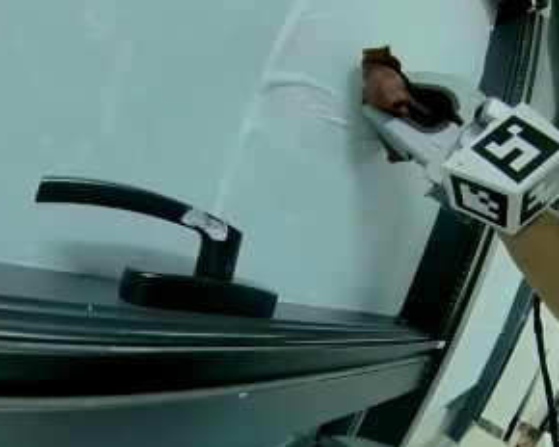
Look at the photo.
Operator: So which is further, the point at 432,282 or the point at 324,180?
Robot: The point at 432,282 is further away.
Operator: So which is further, the point at 471,116 or the point at 151,413?
Robot: The point at 471,116 is further away.
Operator: So which is further, the point at 525,374 or the point at 317,155?
Robot: The point at 525,374 is further away.
Operator: Need depth of the point at 436,74 from the camera.
Robot: 275 mm or so.
Operator: What's the as-the-crow-flies distance from the point at 471,116 to the point at 432,282?
Robot: 316 mm or so.
